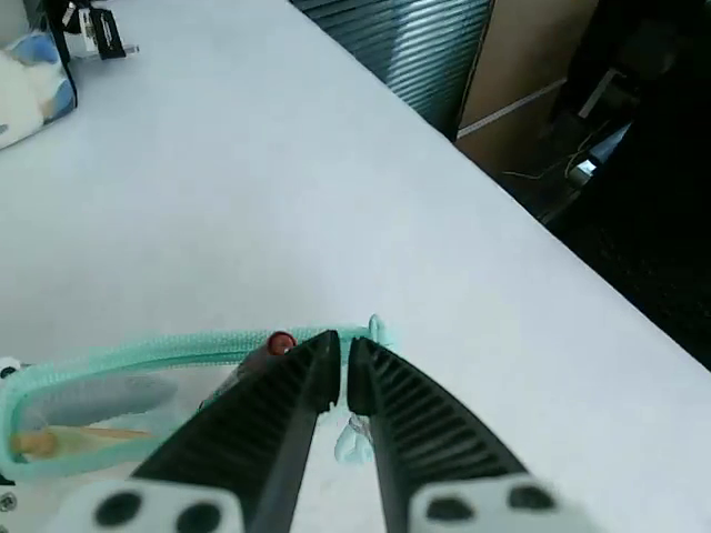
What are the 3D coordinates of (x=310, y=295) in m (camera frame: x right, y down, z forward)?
(-0.044, 0.023, 0.400)

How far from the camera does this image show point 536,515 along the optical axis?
0.073 meters

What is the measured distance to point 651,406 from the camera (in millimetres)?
416

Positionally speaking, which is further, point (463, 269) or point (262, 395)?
point (463, 269)

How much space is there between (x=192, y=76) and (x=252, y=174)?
129mm

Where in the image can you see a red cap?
(279, 343)

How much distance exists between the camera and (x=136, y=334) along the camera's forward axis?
14.05 inches

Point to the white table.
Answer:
(223, 167)

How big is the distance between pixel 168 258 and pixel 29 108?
0.173 metres

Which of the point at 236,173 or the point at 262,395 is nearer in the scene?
the point at 262,395

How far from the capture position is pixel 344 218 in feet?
1.456

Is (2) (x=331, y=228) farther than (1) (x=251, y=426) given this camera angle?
Yes

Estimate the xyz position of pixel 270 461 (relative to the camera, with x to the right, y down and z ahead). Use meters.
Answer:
(-0.016, 0.034, 0.087)

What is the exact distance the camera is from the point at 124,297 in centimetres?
36.8

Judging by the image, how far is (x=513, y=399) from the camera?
1.291 ft

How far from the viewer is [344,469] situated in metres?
0.341

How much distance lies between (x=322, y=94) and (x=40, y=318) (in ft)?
1.058

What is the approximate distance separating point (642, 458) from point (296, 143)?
39.5cm

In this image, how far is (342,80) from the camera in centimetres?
52.7
